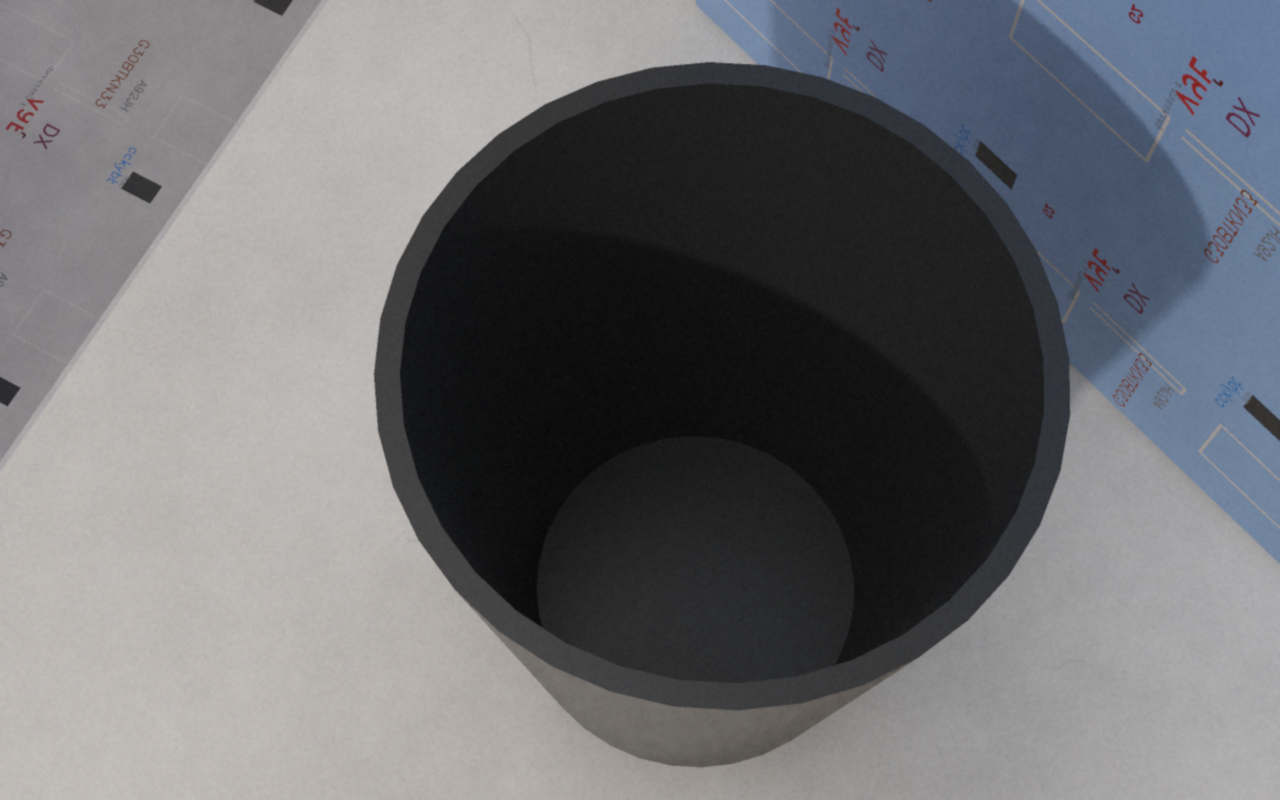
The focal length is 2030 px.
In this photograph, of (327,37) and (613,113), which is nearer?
(613,113)

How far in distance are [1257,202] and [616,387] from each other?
0.323 ft

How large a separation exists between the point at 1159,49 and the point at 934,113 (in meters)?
0.063

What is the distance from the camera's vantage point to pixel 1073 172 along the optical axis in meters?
0.296

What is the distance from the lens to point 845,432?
0.306m

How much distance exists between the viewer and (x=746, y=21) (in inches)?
13.80

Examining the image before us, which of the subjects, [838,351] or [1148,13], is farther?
[838,351]

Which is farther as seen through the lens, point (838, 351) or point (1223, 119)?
point (838, 351)

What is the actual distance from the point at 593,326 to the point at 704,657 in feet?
0.196

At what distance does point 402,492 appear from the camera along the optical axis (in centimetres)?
22.8

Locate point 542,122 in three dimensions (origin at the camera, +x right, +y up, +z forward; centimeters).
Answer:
(-1.2, 3.4, 24.5)

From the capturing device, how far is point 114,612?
1.059 ft

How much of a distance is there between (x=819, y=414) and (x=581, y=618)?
0.163 ft

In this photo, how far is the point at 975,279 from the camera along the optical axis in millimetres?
250

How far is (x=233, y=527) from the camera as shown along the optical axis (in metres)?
0.328

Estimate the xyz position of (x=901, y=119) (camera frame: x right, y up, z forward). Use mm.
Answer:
(32, 34, 246)

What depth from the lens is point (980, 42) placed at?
292mm

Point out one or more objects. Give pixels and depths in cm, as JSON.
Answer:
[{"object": "cup", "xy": [720, 399], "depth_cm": 31.8}]
